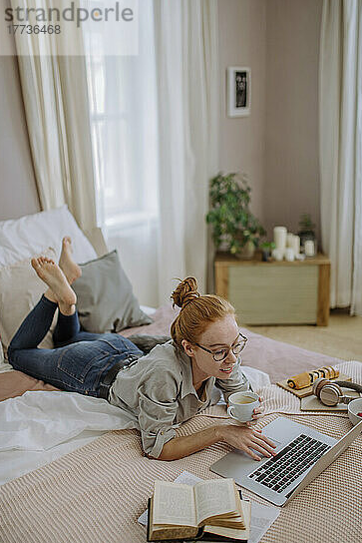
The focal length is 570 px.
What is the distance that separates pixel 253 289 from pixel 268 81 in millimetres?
1564

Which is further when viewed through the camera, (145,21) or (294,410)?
(145,21)

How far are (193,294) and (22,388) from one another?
75 centimetres

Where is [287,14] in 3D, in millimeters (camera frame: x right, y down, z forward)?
(726, -1745, 3879)

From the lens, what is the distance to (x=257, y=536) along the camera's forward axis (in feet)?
4.15

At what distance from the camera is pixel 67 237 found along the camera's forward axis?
7.98 feet

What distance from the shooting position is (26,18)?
266 cm

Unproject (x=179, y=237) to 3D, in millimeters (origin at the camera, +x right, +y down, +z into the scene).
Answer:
(-12, -218, 3600)

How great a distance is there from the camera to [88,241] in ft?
9.33

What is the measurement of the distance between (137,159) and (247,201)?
0.83m

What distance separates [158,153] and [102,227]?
620 millimetres

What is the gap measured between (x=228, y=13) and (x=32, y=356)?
272 centimetres

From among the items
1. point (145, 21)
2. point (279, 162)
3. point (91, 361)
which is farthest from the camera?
point (279, 162)

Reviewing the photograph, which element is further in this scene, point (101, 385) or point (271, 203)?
point (271, 203)

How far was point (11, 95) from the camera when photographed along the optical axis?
272 centimetres

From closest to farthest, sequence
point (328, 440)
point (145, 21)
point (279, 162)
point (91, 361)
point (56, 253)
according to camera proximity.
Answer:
point (328, 440) → point (91, 361) → point (56, 253) → point (145, 21) → point (279, 162)

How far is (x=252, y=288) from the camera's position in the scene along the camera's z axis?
3.65m

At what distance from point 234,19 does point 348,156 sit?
1191mm

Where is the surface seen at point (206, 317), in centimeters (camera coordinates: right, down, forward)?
(7, 13, 159)

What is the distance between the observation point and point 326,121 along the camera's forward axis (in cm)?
370

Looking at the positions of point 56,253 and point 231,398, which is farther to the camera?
point 56,253

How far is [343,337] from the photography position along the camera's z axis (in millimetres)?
3511

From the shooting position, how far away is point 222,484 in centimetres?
134
